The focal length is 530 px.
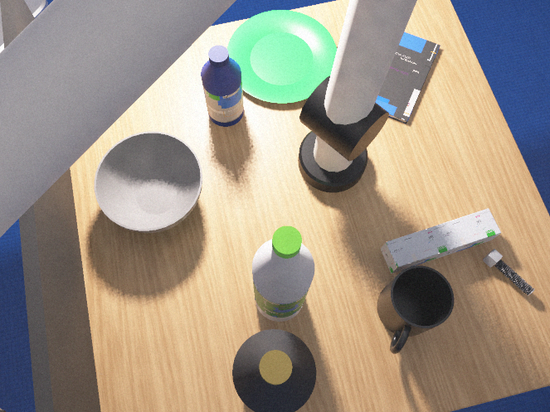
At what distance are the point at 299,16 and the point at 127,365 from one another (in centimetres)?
67.7

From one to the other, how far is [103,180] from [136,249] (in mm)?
120

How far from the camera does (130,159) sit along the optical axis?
862mm

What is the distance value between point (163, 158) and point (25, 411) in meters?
0.99

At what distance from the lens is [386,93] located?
0.94 meters

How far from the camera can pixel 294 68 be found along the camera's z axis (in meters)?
0.96

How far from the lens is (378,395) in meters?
0.77

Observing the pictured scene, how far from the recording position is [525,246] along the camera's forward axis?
0.86 m

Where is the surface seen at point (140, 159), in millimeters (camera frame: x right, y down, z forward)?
(-221, -76, 870)

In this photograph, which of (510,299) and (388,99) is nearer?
(510,299)

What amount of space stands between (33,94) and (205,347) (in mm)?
598

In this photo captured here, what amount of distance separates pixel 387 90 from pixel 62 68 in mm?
758

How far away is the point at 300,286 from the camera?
2.051 feet

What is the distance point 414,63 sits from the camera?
3.152 feet

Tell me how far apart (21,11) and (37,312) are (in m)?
0.48

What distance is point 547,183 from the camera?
1.70m

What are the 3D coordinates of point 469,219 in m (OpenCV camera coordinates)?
(0.296, 0.020, 0.827)

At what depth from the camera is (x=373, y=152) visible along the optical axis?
0.91 meters

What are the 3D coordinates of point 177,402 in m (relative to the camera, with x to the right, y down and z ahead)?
(-0.141, 0.283, 0.763)
